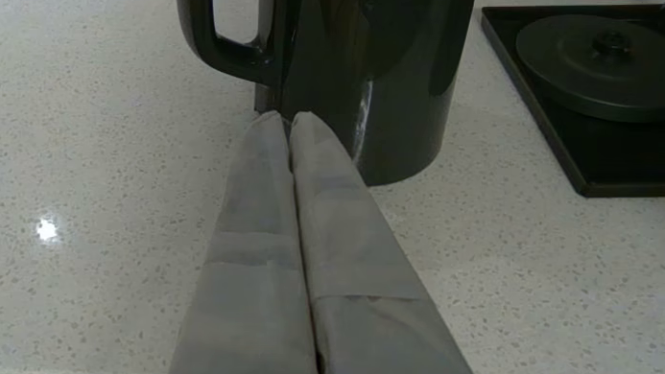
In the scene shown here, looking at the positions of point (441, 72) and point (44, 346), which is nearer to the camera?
point (44, 346)

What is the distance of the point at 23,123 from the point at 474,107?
0.361 m

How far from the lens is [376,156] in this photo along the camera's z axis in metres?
0.420

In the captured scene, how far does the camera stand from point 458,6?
366 mm

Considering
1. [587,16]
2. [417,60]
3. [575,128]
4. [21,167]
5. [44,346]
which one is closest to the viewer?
[44,346]

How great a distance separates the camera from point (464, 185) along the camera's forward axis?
0.453 metres

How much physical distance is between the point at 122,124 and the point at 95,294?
0.164 m

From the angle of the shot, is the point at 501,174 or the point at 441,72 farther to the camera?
the point at 501,174

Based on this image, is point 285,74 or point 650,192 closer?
point 285,74

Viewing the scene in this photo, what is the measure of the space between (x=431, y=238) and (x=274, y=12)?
0.172m

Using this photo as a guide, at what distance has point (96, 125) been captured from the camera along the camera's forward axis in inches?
18.49

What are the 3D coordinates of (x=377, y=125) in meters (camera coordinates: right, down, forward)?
(0.027, -0.039, 0.402)

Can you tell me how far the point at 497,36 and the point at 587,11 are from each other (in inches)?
4.00

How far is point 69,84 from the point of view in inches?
19.91

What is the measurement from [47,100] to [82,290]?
20.6cm

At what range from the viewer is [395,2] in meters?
0.346

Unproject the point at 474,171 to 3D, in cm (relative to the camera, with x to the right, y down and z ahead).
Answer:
(9.8, -1.2, 46.4)

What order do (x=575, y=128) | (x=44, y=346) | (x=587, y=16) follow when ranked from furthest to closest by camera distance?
(x=587, y=16), (x=575, y=128), (x=44, y=346)

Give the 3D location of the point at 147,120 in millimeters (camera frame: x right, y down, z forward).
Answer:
(-147, -53, 478)

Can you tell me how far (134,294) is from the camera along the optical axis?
35.9cm

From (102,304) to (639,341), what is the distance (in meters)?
0.300

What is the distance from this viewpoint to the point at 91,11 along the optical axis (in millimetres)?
600

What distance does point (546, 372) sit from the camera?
0.353 meters
